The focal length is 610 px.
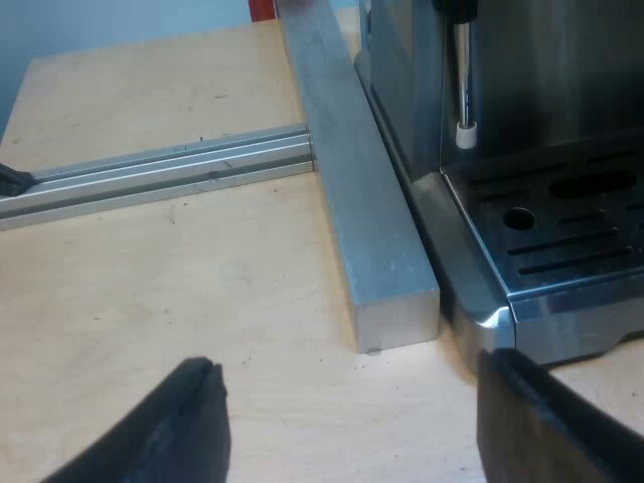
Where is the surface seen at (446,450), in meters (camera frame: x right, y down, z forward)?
(0.064, 0.106, 0.336)

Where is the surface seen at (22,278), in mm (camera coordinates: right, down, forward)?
(-227, 16, 454)

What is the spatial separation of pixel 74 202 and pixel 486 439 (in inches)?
17.88

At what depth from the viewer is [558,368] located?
0.363 metres

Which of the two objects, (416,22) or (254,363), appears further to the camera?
(254,363)

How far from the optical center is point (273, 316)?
1.341 feet

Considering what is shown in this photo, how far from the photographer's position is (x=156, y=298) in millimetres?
429

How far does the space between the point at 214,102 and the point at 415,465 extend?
0.400 m

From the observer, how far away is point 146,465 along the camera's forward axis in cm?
8.0

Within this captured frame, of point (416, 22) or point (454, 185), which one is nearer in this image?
point (416, 22)

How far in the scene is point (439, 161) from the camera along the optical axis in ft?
1.327

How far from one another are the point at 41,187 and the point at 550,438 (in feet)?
1.586

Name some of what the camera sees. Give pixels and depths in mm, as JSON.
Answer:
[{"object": "table", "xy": [201, 292], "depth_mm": 429}, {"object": "machine", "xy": [523, 101], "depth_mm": 384}]

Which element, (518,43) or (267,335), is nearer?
(518,43)

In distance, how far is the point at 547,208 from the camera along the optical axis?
0.375 meters

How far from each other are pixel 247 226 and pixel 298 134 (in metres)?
0.091

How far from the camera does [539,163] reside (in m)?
0.402

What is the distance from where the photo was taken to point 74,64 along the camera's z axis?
66.3cm
